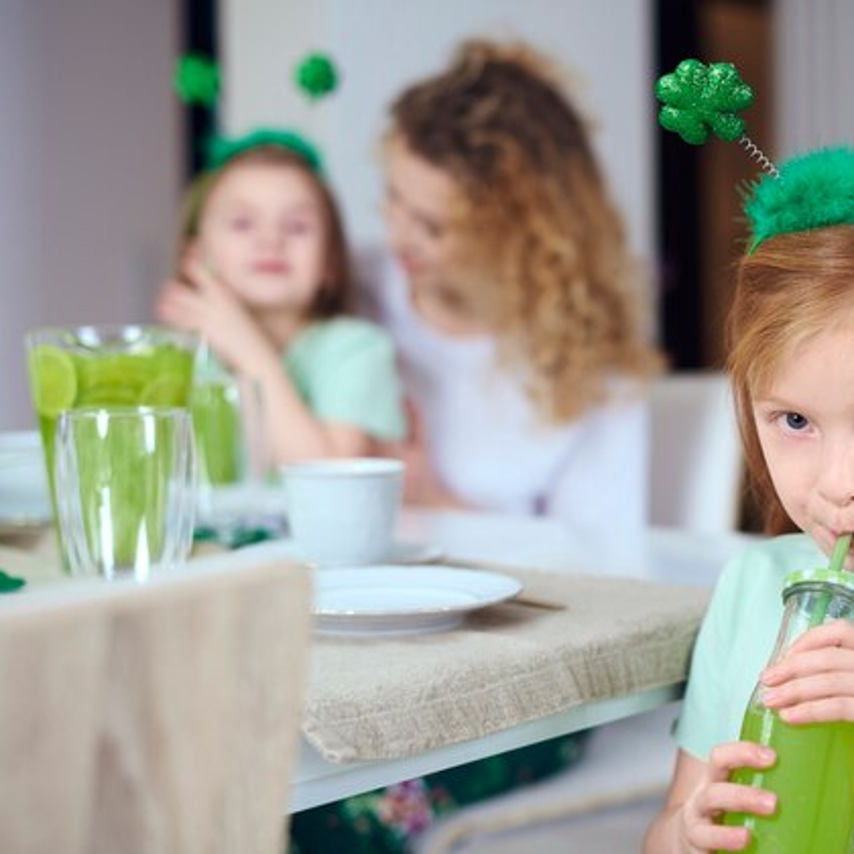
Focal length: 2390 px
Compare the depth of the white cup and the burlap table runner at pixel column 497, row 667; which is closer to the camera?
the burlap table runner
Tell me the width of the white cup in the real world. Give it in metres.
0.08 meters
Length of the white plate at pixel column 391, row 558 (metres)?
0.15 meters
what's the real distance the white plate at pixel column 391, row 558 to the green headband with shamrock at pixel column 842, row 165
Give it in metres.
0.44 meters
